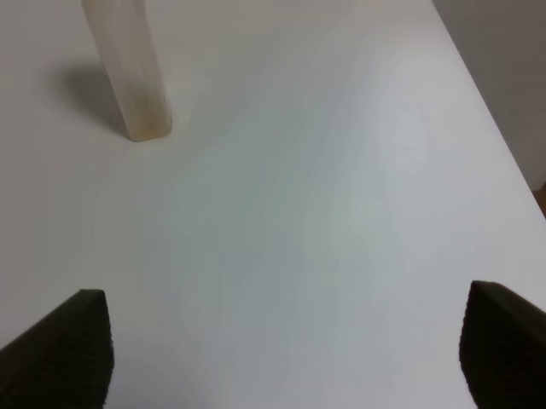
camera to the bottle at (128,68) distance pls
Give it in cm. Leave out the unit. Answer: 36.7
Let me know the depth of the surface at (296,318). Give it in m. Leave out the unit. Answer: 0.335
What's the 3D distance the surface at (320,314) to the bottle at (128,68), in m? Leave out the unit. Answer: 0.215
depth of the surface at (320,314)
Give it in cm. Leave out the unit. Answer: 33.7
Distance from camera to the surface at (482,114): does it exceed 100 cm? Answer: no
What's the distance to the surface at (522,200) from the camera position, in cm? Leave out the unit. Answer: 40.5
